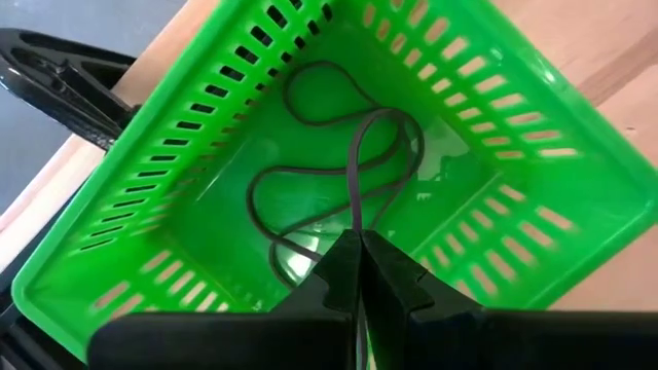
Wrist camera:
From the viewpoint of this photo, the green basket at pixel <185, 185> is 13 cm away.
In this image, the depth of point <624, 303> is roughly 14 cm.
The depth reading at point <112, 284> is 12 cm.
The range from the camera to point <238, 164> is 14 cm.
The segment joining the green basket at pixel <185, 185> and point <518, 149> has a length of 12 cm.
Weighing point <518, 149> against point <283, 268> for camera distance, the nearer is point <518, 149>.
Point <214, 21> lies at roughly 8 cm from the camera.
